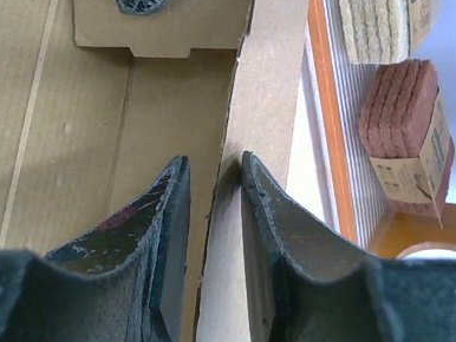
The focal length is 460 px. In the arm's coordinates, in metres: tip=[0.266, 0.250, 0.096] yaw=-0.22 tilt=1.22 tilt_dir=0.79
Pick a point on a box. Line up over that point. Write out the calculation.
Box: at (4, 135)
Going straight down, the gripper lands at: (216, 165)
Error right in the image ≈ -0.022 m
Error up in the image ≈ 0.008 m
Image right, in the arm's axes = (cos(yaw), sin(yaw)) = (cos(-0.22), sin(-0.22)) = (0.976, -0.218)
Image up, in the arm's axes = (-sin(yaw), cos(yaw)) = (0.218, 0.976)
Move = error right × image right + error up × image up = -0.022 × (0.976, -0.218) + 0.008 × (0.218, 0.976) = (-0.020, 0.013) m
New position = tip + move = (0.266, 0.250) + (-0.020, 0.013) = (0.246, 0.263) m
Distance to move = √((-0.020)² + 0.013²) = 0.024 m
Lined up before the move (within 0.02 m)? 0.024 ≥ 0.02, so no
